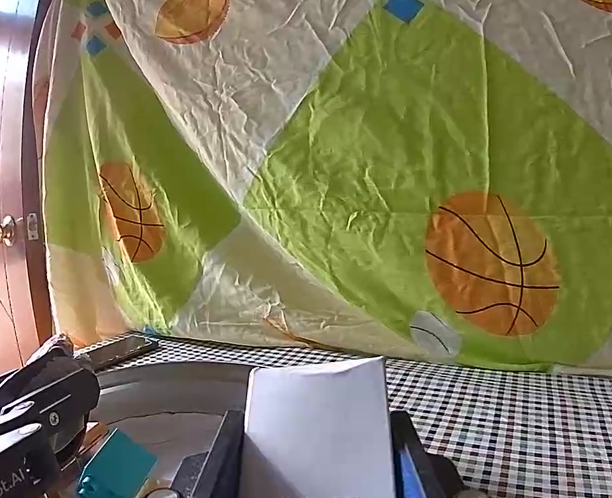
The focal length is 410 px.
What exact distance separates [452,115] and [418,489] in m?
0.408

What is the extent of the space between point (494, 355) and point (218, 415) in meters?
0.314

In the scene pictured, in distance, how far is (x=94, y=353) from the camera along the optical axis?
0.526m

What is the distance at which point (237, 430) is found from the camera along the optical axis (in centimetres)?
9.8

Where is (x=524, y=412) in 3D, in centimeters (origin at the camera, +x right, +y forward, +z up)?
(21.2, 32.7, -15.0)

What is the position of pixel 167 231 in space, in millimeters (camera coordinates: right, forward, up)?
(-203, 575, 31)

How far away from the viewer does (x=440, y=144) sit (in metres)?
0.413

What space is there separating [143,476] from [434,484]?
183mm

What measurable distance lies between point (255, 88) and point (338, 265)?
0.249 metres

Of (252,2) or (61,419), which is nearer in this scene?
(61,419)

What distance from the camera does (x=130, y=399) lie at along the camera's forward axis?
31.3cm

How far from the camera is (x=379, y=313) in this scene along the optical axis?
18.95 inches

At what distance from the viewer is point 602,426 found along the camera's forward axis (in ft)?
0.908

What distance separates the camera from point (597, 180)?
34.9 centimetres

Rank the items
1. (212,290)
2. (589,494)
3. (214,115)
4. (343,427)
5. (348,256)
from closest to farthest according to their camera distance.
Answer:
(343,427), (589,494), (348,256), (214,115), (212,290)

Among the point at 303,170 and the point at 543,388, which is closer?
the point at 543,388

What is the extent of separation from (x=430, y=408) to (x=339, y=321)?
0.594 feet

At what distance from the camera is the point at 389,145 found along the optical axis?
434 mm

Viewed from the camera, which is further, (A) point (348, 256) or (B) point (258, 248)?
(B) point (258, 248)

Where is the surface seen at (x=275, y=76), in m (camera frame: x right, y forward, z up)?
(-0.038, 0.478, 0.217)

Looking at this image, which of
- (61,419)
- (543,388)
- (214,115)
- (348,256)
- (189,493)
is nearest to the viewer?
(189,493)

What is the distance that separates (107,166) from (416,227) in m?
0.479

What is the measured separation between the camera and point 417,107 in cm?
41.8
